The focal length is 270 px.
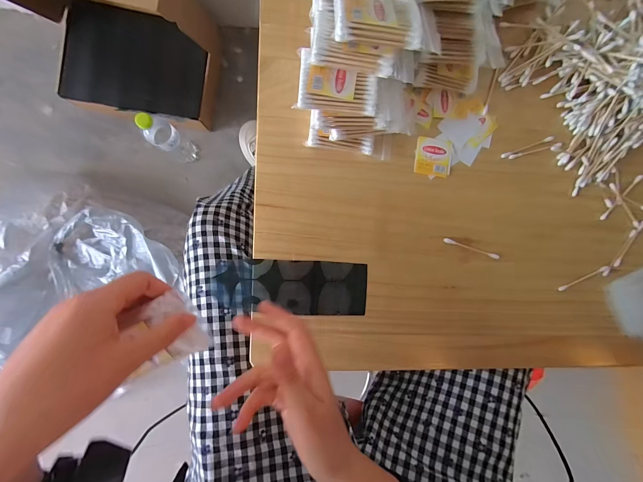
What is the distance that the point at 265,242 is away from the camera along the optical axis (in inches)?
11.87

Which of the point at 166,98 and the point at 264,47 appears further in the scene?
the point at 166,98

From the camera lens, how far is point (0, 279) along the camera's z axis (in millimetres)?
624

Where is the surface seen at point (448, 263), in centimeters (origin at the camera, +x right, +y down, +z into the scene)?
(15.1, 2.7, 32.4)

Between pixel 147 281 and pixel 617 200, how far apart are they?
21.15 inches

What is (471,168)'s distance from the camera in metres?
0.327

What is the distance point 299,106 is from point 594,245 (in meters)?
0.408

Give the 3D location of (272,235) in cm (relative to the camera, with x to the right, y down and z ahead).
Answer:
(-5.5, -0.6, 30.2)

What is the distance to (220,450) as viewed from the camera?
0.291 metres

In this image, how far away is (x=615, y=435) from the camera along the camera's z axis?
1093 mm

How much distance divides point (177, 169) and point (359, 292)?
78.9 cm

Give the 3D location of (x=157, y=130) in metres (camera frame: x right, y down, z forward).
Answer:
(-0.397, -0.269, 0.658)

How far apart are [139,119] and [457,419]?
0.762 m

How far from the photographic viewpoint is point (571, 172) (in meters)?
0.336

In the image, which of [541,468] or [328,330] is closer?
[328,330]

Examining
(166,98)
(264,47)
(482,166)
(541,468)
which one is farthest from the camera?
(541,468)

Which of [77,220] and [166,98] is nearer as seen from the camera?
[77,220]

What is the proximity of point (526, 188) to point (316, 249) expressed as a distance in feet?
0.914

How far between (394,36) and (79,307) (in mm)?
306

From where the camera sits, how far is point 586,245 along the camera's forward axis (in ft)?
1.160

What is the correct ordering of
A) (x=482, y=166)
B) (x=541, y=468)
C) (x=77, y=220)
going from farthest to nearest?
(x=541, y=468) > (x=77, y=220) > (x=482, y=166)

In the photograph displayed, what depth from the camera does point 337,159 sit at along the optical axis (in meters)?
0.299

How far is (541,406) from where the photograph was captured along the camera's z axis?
129.3 centimetres
